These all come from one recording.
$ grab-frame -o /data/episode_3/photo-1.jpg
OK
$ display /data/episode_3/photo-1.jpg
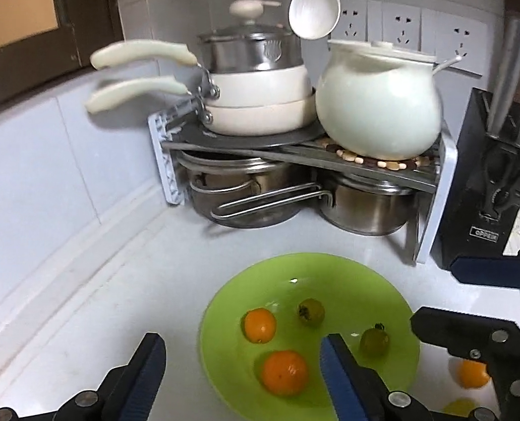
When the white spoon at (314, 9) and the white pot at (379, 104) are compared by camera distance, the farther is the white spoon.
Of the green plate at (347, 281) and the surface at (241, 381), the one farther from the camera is the green plate at (347, 281).
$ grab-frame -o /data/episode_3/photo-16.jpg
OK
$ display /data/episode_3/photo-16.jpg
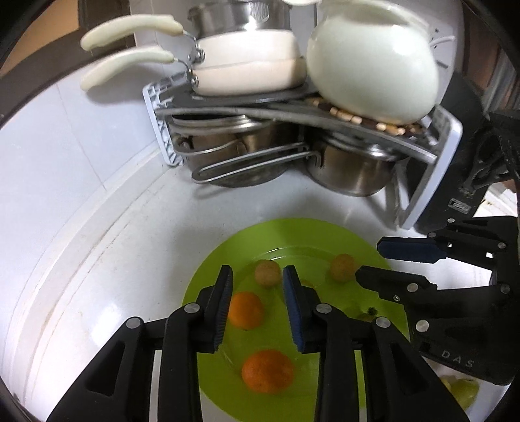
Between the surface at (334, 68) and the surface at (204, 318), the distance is 21 cm.
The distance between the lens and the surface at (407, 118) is 14 cm.
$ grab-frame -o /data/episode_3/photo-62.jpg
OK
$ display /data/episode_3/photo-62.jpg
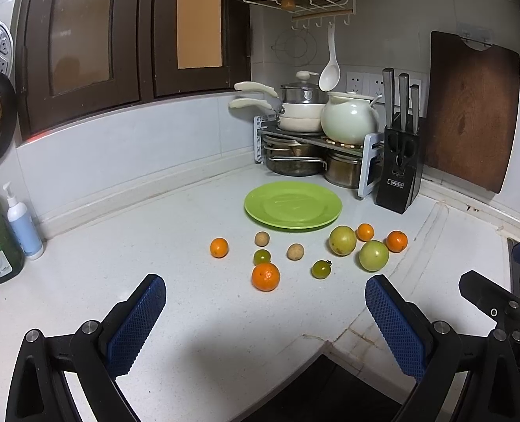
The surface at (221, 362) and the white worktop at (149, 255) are 25 cm apart.
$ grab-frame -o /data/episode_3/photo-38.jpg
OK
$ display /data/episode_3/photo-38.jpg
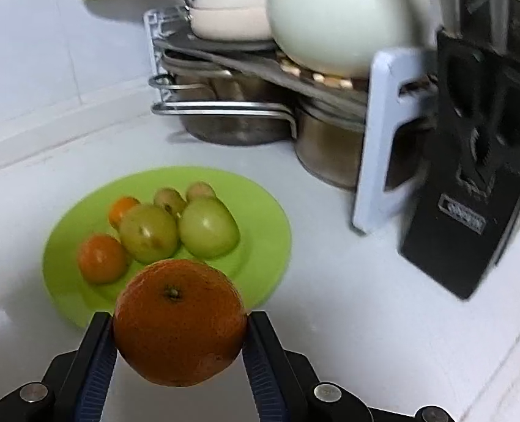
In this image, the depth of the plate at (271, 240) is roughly 32 cm.
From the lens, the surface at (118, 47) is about 50 cm away.
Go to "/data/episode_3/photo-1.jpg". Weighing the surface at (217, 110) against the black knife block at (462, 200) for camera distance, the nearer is the black knife block at (462, 200).
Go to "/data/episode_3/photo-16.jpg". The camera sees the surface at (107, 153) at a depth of 23 cm.
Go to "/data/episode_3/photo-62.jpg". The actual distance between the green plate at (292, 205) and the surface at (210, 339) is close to 36 cm.
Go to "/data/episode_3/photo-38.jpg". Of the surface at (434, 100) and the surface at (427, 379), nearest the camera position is the surface at (427, 379).
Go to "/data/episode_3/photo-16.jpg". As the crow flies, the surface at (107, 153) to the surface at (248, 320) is 30 cm.
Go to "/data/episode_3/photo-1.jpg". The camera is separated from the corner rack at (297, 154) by 36 cm.
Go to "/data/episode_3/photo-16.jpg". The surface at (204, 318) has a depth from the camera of 8 cm.
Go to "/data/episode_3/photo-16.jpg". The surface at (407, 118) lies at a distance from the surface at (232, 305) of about 24 cm.
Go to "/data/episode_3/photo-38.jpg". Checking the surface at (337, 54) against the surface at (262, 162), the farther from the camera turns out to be the surface at (262, 162).
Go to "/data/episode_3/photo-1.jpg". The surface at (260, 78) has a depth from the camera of 36 cm.
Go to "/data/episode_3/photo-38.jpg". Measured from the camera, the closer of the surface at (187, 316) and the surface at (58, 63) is the surface at (187, 316).
